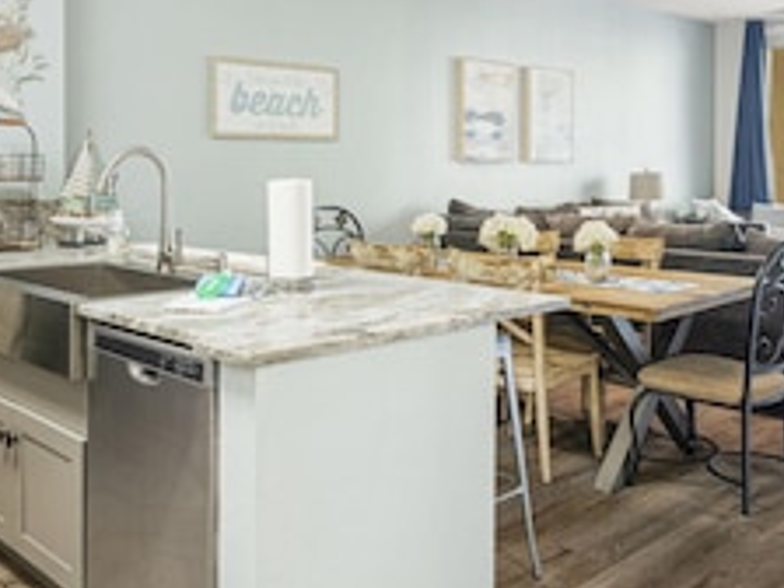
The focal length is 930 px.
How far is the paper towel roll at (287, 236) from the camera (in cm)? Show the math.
Opposite edges: (289, 178), (290, 282)
True size ≈ 27.7 cm
Size in pixels = √((290 - 289)² + (282 - 178)²) = 104 px
Distance = focal length · true size / size in pixels = 930 · 27.7 / 104 = 247.7 cm
